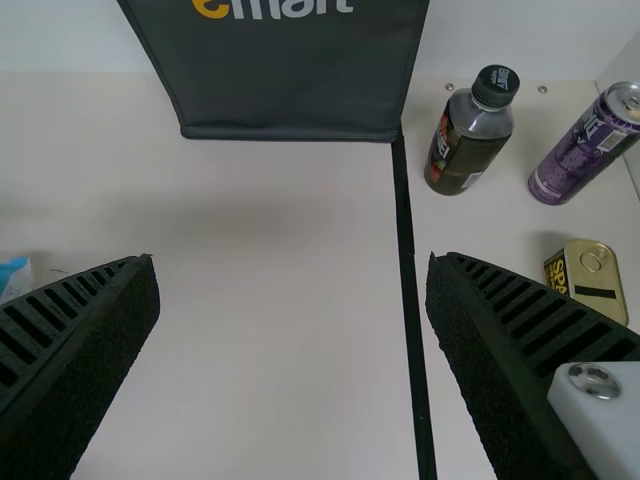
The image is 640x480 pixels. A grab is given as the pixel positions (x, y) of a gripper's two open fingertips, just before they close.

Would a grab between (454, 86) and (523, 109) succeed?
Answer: Yes

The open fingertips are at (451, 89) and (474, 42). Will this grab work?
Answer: No

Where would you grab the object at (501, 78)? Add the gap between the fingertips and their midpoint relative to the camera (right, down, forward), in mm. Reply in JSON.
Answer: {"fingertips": [[444, 94], [528, 119]], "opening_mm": 87, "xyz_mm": [166, -133, 391]}

